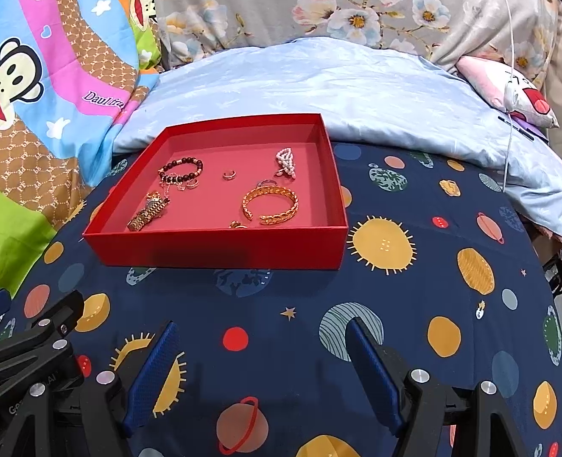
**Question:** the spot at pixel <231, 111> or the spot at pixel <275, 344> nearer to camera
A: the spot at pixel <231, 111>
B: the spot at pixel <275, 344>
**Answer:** B

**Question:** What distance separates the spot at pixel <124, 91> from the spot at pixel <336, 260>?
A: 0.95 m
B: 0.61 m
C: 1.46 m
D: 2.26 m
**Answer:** B

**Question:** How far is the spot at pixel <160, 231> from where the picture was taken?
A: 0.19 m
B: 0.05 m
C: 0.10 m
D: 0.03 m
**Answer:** A

